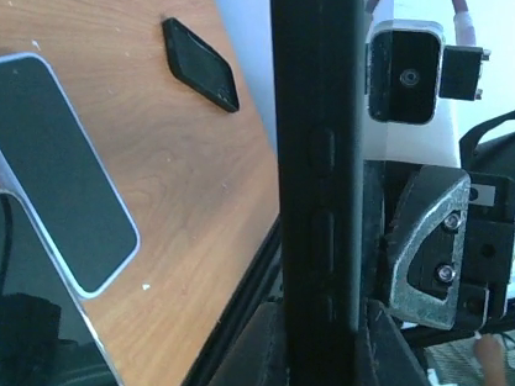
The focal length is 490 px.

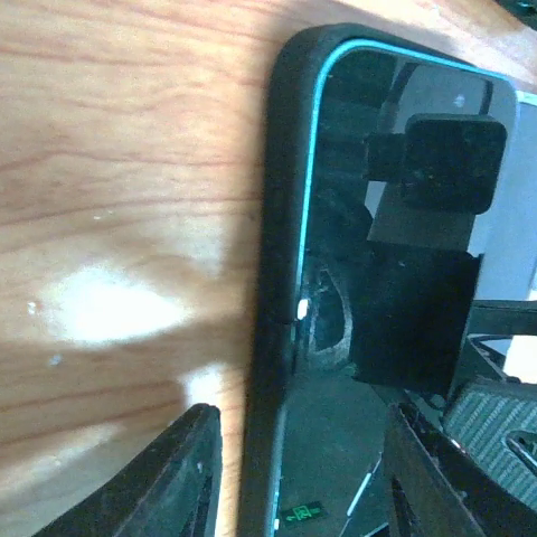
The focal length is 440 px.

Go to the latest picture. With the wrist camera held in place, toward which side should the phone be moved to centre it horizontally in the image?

left

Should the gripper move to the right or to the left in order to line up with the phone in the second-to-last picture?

left

